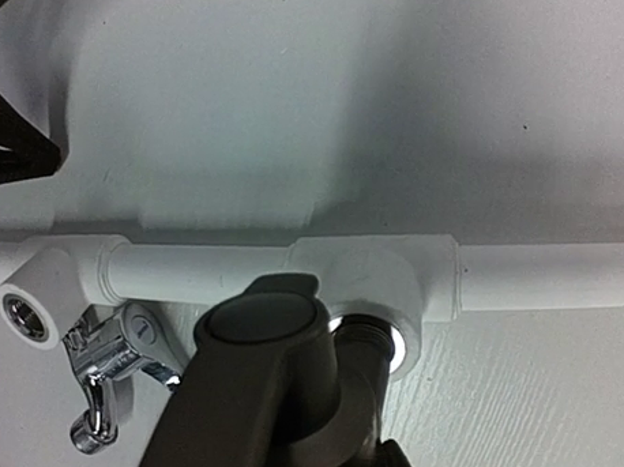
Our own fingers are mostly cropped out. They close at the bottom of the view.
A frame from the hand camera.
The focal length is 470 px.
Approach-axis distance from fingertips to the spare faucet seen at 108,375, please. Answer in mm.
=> Along the gripper's pointing direction, the spare faucet seen at 108,375 lies ahead of the fingertips by 92 mm.
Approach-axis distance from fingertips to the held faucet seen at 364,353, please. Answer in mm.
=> Along the gripper's pointing direction, the held faucet seen at 364,353 lies ahead of the fingertips by 28 mm.
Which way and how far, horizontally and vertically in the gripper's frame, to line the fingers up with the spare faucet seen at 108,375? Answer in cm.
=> Aligning the claw with the spare faucet seen at 108,375 in the tool frame takes 10.6 cm to the left and 7.2 cm down.
